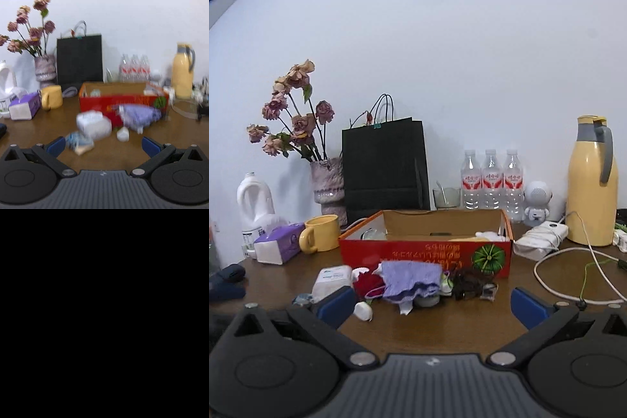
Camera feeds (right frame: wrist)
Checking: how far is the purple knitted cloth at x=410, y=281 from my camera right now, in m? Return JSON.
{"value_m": 0.304}

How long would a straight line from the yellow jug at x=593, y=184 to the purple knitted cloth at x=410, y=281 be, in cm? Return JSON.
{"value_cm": 45.2}

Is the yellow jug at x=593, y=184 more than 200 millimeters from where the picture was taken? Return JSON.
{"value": true}

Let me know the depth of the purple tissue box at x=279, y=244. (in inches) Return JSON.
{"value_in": 20.1}

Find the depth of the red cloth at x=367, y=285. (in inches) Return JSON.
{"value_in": 14.4}

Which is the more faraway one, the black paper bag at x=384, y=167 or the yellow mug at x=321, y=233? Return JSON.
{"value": "black paper bag"}

